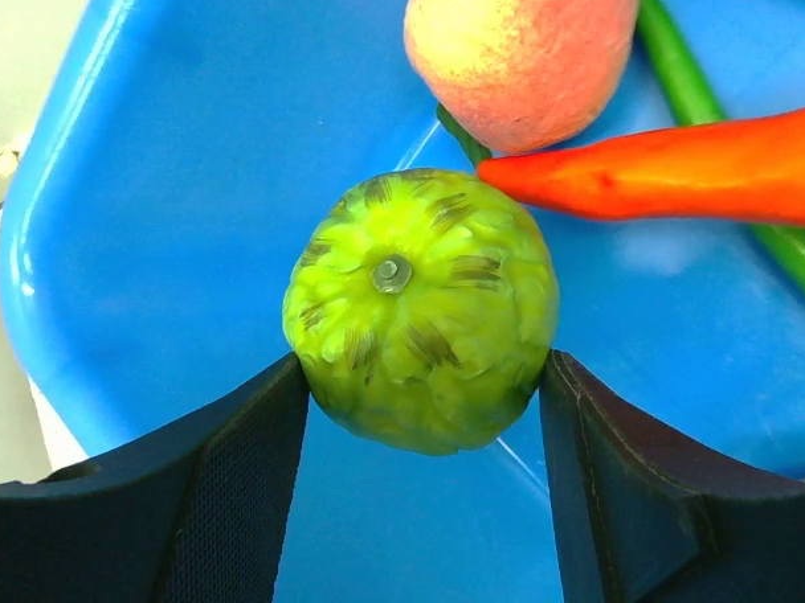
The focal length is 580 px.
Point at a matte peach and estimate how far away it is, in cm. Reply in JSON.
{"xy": [522, 35], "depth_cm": 15.7}
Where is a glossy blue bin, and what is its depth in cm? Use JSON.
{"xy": [138, 167], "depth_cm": 16.5}
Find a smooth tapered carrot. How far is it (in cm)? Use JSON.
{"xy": [800, 154], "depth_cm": 14.6}
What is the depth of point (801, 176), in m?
0.146
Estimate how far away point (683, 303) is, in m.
0.206
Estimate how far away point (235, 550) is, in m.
0.094
